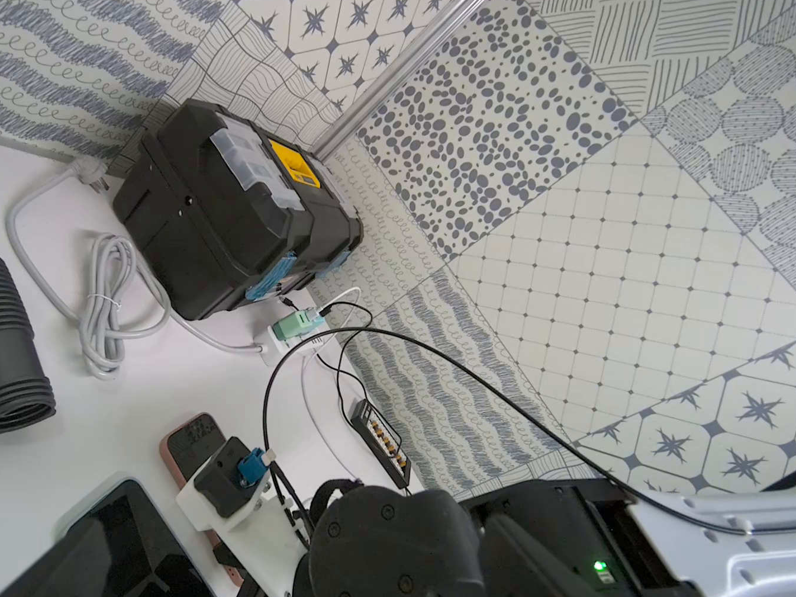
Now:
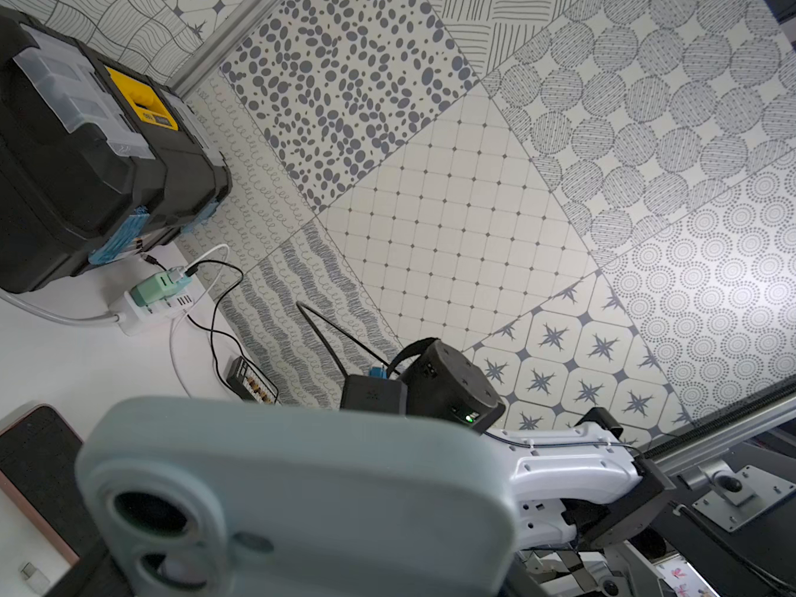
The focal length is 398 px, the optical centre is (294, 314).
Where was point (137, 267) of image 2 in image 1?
[276, 308]
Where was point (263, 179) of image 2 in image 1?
[393, 229]
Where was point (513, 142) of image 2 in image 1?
[687, 181]
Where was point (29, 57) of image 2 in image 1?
[220, 135]
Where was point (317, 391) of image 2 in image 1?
[443, 445]
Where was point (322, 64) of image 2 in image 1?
[455, 121]
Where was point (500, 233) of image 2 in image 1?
[672, 281]
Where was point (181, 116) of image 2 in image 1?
[322, 176]
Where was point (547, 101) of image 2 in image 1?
[732, 134]
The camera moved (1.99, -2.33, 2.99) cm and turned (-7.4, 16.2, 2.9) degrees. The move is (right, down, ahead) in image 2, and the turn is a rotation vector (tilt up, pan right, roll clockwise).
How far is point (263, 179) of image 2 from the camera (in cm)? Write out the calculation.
In image 1: (393, 229)
Lens distortion: small, but non-square pixels can throw off triangulation
Depth ≈ 75.5 cm
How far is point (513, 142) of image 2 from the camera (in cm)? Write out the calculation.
In image 1: (687, 181)
Lens distortion: small, but non-square pixels can throw off triangulation
Depth ≈ 65.0 cm
